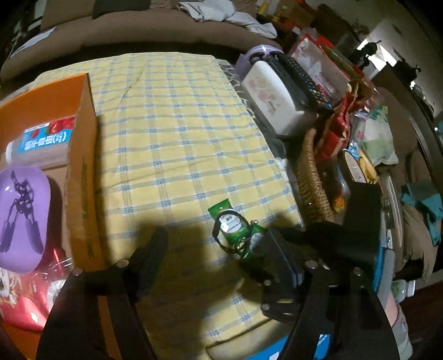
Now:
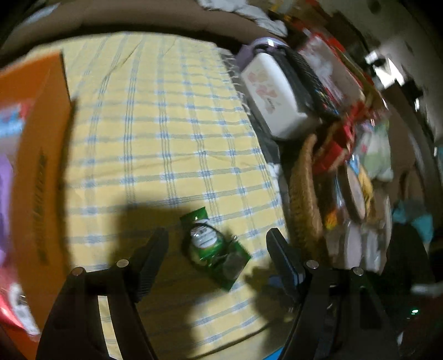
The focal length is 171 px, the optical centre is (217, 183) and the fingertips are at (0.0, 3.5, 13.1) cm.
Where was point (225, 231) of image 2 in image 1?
[247, 217]
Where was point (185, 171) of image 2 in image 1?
[207, 170]
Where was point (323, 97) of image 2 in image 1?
[316, 95]
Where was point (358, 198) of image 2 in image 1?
[359, 180]
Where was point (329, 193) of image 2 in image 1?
[333, 178]
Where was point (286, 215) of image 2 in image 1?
[297, 200]
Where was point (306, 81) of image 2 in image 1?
[299, 81]
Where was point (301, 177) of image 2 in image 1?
[306, 166]
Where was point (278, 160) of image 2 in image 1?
[285, 155]
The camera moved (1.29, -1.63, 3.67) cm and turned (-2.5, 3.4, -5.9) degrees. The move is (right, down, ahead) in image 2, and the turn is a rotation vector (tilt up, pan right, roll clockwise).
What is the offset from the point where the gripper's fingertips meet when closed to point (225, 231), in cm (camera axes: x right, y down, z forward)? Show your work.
Same point in image 1: (247, 217)
Lens distortion: small
Without the rotation = (247, 217) rotated by (2.5, -3.4, 5.9) degrees = (233, 211)
Shift in y = 211 − 231 = -20 px
Pixels from centre = 211 − 183 = 28 px
Depth = (focal length × move down − pixels from centre × move ahead) ÷ shift = (171 × (-1.63) − 28 × 3.67) ÷ (-20) = (-278.73 − 102.76) ÷ (-20) = -381.49 ÷ (-20) = 19.1 cm
Right of the camera = (x − centre x) × depth ÷ focal length = (225 − 217) × 19.1 ÷ 171 = 0.9 cm
Down from the camera = (y − centre y) × depth ÷ focal length = (231 − 183) × 19.1 ÷ 171 = 5.4 cm
From the fingertips = (right, down, depth) − fingertips = (0.9, 5.4, 19.1) − (0.0, 3.5, 13.1) = (0.9, 1.9, 6.0) cm
Between the fingers? no
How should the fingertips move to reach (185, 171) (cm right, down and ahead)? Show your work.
Same point in image 1: (207, 170)
Lens distortion: small
Without the rotation = (207, 170) rotated by (2.5, -3.4, 5.9) degrees = (199, 161)
Shift in x = 199 − 185 = 14 px
Pixels from centre = 199 − 217 = -18 px
Depth = (focal length × move right − pixels from centre × move ahead) ÷ shift = (171 × 1.29 − (-18) × 3.67) ÷ 14 = (220.59 − (-66.06)) ÷ 14 = 286.65 ÷ 14 = 20.5 cm
Right of the camera ≈ -4.0 cm
Down from the camera ≈ -1.5 cm
From the fingertips = (right, down, depth) − fingertips = (-4.0, -1.5, 20.5) − (0.0, 3.5, 13.1) = (-4.0, -5.0, 7.4) cm
Between the fingers? no
